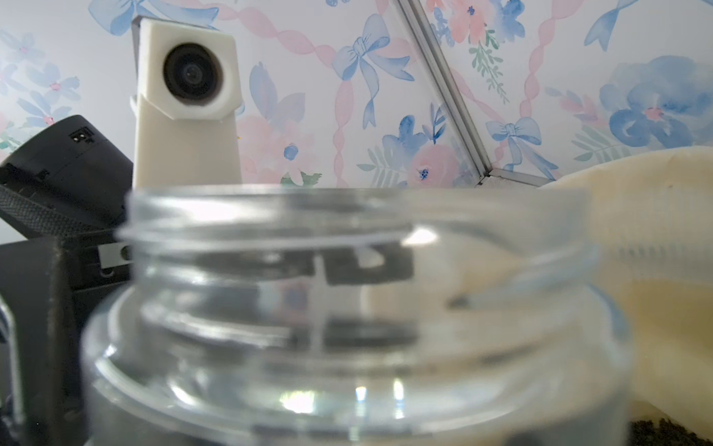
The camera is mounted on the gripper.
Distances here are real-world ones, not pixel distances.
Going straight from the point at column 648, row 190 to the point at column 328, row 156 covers 578 mm.
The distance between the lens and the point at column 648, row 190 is 218 mm.
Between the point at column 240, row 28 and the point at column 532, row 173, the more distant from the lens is the point at column 532, row 173.
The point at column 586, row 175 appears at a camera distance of 232 mm.
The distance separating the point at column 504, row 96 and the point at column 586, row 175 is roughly 504 mm.
